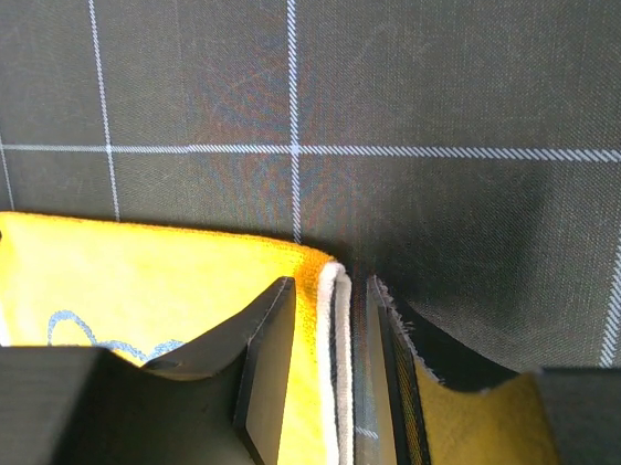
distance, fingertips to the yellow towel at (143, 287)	10.8 centimeters
